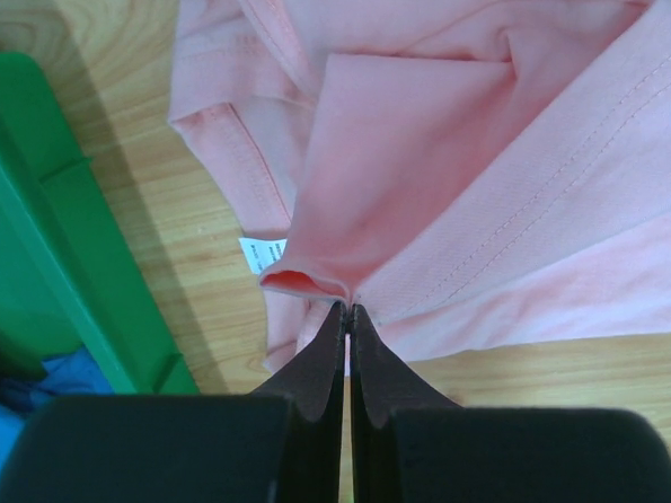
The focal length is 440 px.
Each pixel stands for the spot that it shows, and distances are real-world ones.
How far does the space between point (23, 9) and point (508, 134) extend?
212 mm

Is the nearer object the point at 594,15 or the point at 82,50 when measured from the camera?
the point at 594,15

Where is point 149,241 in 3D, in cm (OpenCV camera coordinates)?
(-10.2, -0.5, 24.6)

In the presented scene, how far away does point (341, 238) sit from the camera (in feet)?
0.581

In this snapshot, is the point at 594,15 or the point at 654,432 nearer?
the point at 654,432

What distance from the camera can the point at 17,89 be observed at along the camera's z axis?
0.614ft

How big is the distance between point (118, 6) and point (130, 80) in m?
0.030

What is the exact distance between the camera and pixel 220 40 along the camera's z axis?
0.183 meters

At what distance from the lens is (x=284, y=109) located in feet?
0.657

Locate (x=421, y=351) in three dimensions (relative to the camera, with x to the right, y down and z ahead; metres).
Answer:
(0.048, 0.055, 0.242)

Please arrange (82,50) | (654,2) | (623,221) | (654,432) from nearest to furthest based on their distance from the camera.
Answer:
1. (654,432)
2. (654,2)
3. (623,221)
4. (82,50)

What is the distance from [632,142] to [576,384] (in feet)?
0.562

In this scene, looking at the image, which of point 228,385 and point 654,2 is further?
point 228,385

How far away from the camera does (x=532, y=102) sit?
167mm

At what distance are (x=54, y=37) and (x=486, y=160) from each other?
0.640ft

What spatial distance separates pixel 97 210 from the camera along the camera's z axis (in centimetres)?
22.5

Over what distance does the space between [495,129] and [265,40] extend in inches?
3.86

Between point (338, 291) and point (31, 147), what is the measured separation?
0.143 meters

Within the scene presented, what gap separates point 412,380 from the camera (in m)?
0.086

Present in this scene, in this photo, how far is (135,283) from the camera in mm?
248

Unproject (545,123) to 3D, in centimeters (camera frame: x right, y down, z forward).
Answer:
(7.8, -4.7, 16.0)

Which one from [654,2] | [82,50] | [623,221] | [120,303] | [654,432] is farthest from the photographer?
[120,303]

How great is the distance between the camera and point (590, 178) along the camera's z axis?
166 millimetres
